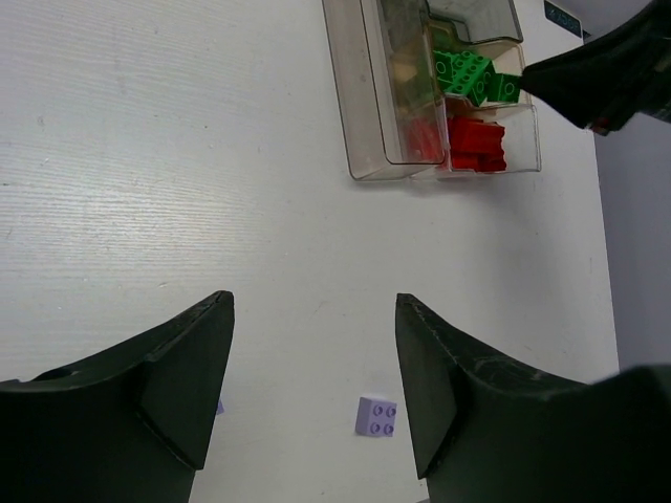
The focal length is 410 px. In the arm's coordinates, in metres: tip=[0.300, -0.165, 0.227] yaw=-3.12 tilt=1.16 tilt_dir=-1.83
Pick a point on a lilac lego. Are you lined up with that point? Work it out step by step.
Lilac lego: pixel (375, 418)
Spot straight below the gripper: (177, 319)
Gap right in the picture ≈ 0.182 m
Gap up in the picture ≈ -0.090 m
Picture right, in the arm's axes = (cos(yaw), sin(yaw)) = (cos(-3.12), sin(-3.12)) = (-1.000, -0.022)
Picture up, in the arm's axes = (-sin(yaw), cos(yaw)) = (0.022, -1.000)
Move = gap right × picture right + gap up × picture up = 0.182 × (-1.000, -0.022) + (-0.090) × (0.022, -1.000) = (-0.184, 0.086) m
Goal = tip + move = (0.300, -0.165) + (-0.184, 0.086) = (0.116, -0.079) m
Length of the move = √((-0.184)² + 0.086²) = 0.203 m
Lined up (within 0.02 m)? 0.203 ≥ 0.02, so no
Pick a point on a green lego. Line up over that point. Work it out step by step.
Green lego: pixel (504, 89)
Spot straight below the gripper: (177, 319)
Gap right in the picture ≈ 0.319 m
Gap up in the picture ≈ 0.262 m
Picture right, in the arm's axes = (cos(yaw), sin(yaw)) = (cos(-3.12), sin(-3.12)) = (-1.000, -0.022)
Picture up, in the arm's axes = (-sin(yaw), cos(yaw)) = (0.022, -1.000)
Move = gap right × picture right + gap up × picture up = 0.319 × (-1.000, -0.022) + 0.262 × (0.022, -1.000) = (-0.313, -0.269) m
Goal = tip + move = (0.300, -0.165) + (-0.313, -0.269) = (-0.013, -0.434) m
Length of the move = √((-0.313)² + (-0.269)²) = 0.413 m
Lined up before the move (within 0.02 m)? 0.413 ≥ 0.02, so no
